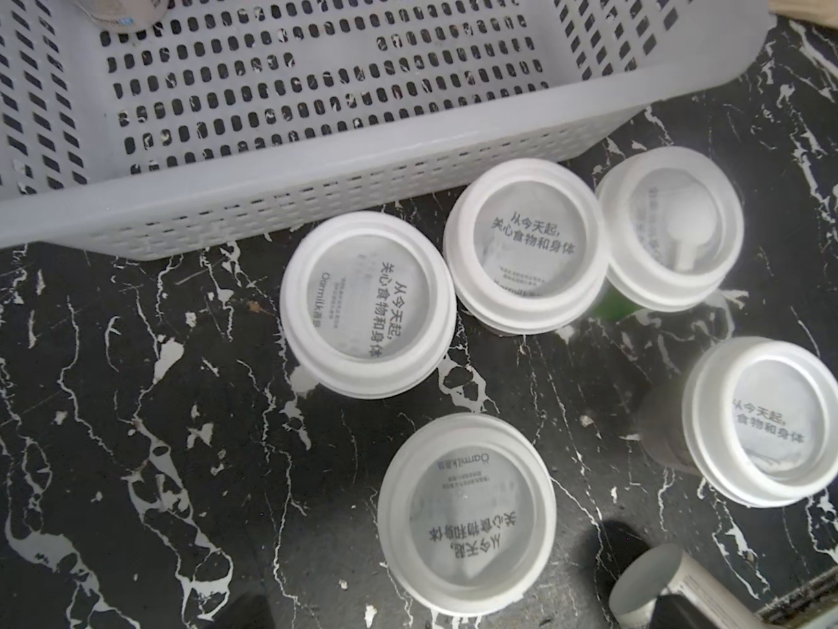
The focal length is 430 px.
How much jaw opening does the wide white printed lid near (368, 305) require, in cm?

6.6 centimeters

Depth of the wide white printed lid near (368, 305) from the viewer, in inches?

7.0 inches

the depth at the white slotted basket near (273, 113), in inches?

9.9 inches

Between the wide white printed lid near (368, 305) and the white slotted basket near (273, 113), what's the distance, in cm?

15.4 centimeters

